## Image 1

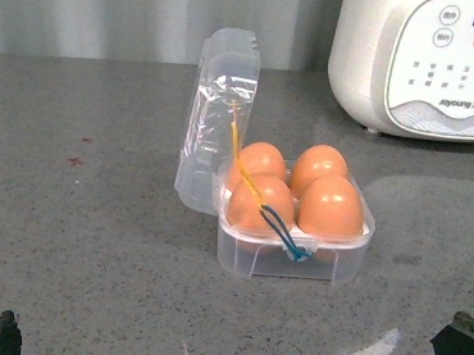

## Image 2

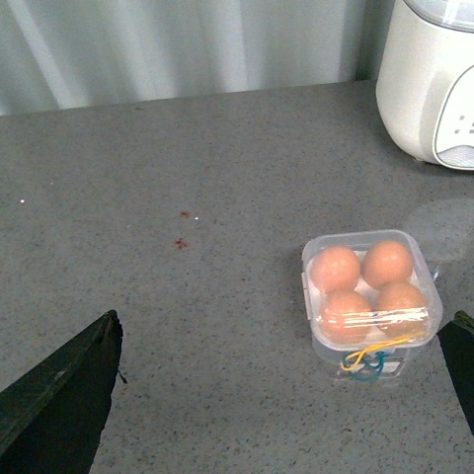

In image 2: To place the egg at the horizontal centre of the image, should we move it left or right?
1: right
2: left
2
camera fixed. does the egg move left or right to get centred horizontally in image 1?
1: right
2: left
2
